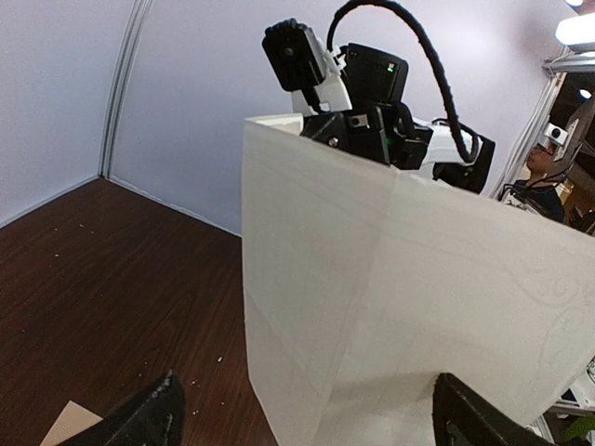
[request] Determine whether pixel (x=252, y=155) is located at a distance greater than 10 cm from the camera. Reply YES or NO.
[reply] YES
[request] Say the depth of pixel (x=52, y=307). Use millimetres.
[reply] 363
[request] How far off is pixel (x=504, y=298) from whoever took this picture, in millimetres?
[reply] 79
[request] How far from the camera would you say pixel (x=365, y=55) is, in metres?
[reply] 0.263
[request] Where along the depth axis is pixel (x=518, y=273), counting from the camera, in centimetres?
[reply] 7.6
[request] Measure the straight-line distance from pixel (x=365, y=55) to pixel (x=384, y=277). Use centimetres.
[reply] 26.1
